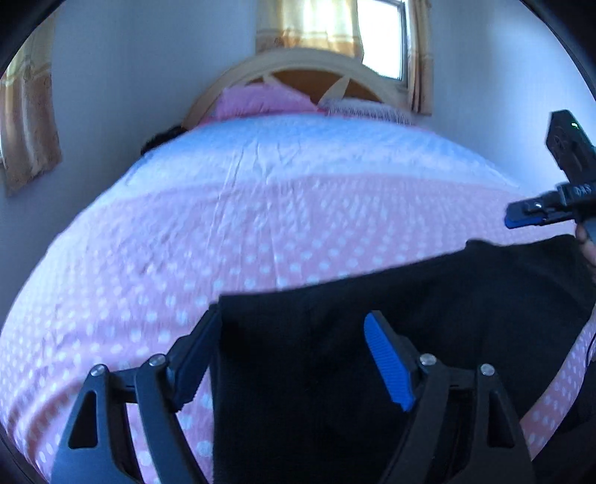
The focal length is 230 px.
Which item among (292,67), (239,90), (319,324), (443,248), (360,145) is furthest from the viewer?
(292,67)

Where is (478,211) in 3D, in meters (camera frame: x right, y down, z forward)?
(0.317, -0.072, 0.286)

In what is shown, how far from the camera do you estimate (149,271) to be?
0.599ft

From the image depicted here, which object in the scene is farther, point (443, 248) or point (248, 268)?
point (443, 248)

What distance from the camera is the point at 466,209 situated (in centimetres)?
28.9

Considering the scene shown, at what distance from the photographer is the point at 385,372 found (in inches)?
3.10

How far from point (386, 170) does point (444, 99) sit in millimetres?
2133

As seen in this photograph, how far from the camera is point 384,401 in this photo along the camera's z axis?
0.305ft

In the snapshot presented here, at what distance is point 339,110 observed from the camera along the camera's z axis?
4.281 feet

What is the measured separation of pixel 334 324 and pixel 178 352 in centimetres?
8.4

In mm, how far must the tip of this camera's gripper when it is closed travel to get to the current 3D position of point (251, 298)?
25

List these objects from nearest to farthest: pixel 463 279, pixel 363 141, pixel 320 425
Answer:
pixel 320 425, pixel 463 279, pixel 363 141

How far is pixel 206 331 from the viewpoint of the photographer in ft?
0.302

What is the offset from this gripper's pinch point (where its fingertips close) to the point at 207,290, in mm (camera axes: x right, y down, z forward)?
(-65, -6, 38)

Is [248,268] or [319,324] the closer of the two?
[319,324]

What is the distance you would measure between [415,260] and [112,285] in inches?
11.43

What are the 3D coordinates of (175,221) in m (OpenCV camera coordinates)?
(-0.141, -0.040, 0.251)

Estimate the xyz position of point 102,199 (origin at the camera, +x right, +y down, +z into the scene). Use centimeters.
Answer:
(-39.0, -11.2, 34.2)

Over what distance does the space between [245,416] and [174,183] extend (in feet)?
1.241

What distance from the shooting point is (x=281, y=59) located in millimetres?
1248

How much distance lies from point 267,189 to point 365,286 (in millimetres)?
223

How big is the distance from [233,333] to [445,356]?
131mm

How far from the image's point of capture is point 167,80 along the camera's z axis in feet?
4.056

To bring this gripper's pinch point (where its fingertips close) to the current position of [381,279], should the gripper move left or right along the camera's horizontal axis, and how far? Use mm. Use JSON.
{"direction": "right", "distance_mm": 62}

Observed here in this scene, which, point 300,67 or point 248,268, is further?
point 300,67

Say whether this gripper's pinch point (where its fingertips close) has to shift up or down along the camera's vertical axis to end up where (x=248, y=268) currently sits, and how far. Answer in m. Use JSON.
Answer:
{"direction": "up", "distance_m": 0.022}

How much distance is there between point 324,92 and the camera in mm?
1444
